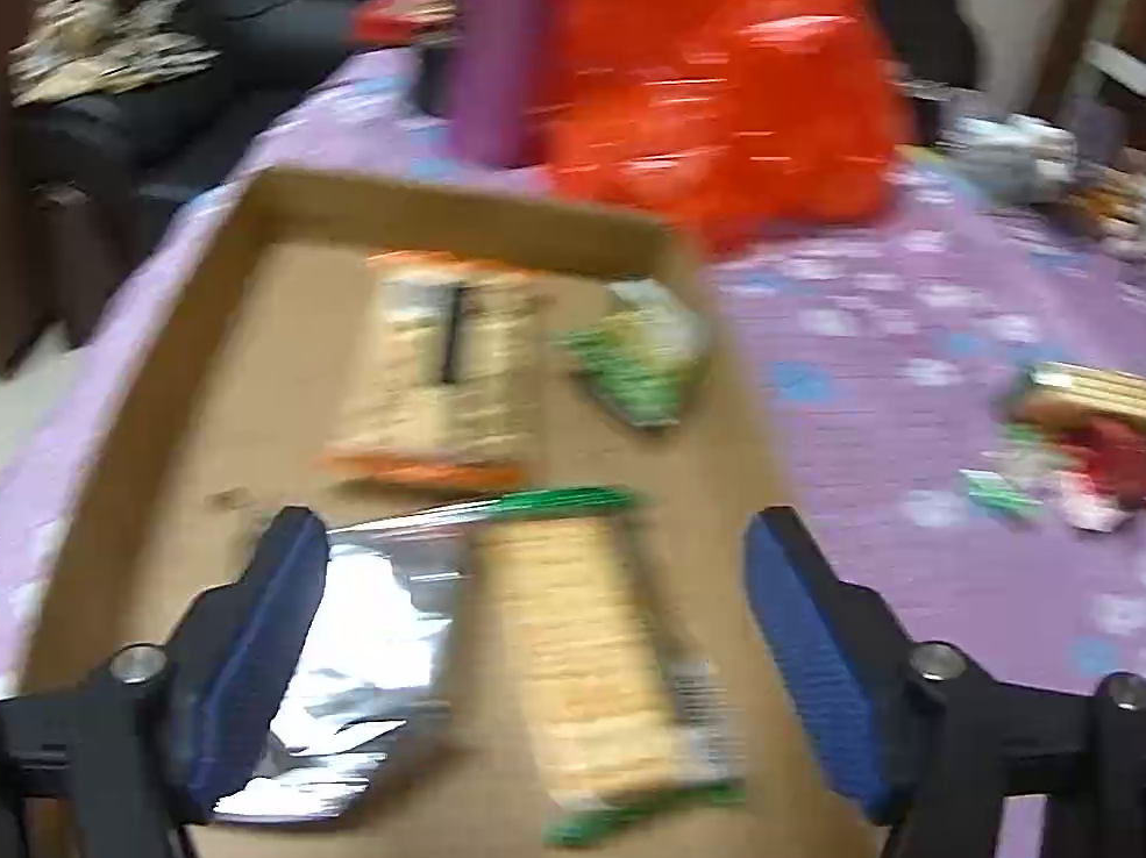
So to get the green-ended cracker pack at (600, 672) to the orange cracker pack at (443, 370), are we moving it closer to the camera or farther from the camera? farther
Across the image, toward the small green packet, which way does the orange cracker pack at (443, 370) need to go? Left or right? right
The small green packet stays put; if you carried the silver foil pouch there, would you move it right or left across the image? right
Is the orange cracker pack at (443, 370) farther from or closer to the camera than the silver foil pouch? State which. farther
